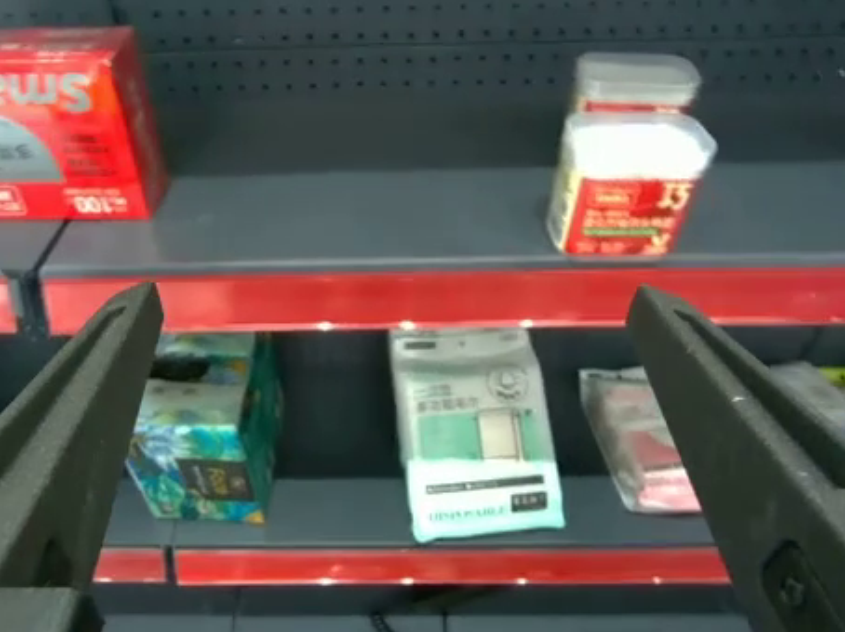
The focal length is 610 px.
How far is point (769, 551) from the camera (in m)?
0.085
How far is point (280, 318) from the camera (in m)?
0.423
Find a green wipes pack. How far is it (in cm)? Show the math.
Pixel: (475, 434)
Opposite edges: (399, 438), (548, 421)
Size in the image = √((548 - 399)² + (438 - 421)²) = 150 px
Actual size ≈ 17.9 cm
Depth = focal length · actual size / size in the image = 610 · 17.9 / 150 = 72.8 cm
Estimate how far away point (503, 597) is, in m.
1.001
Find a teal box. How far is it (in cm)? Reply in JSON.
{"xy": [211, 409], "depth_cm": 59.0}
